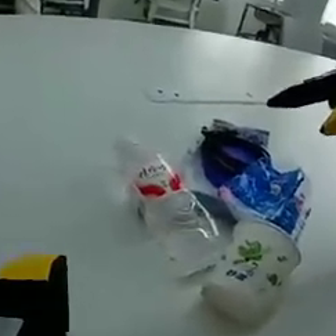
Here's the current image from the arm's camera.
quick check: the surface at (245, 82) or the white table located at (13, 119) closer to cam?
The closer one is the white table located at (13, 119).
From where the camera stands, is the surface at (180, 335) or the surface at (121, 227) closer?
Pretty sure it's the surface at (180, 335).
What depth would a depth sensor at the camera report for the surface at (224, 242)?
About 31.1 centimeters.
How far does the surface at (118, 168) lie from the point of view of this shot?
I'd estimate 37.3 centimeters.
How far away does the surface at (73, 156) sit from the point where this was shot?
36.9 centimeters.
Need depth of the surface at (205, 183) from the camera.
The surface at (205, 183) sits about 37.2 centimeters away.
